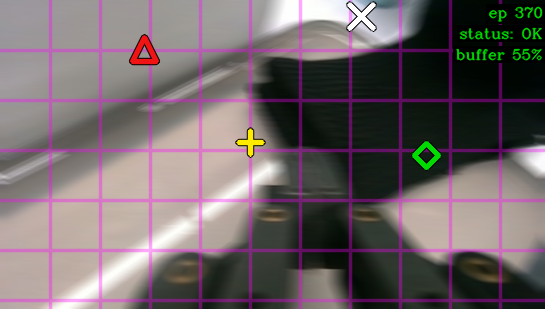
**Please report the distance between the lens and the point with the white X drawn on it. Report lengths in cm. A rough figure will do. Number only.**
19

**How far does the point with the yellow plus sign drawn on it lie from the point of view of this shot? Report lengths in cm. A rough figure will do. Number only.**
13

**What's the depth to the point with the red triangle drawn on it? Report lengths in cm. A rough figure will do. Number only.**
11

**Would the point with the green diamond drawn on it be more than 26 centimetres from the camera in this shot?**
no

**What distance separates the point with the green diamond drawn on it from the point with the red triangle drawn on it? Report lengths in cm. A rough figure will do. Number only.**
13

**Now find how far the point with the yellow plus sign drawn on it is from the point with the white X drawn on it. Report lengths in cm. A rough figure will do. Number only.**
13

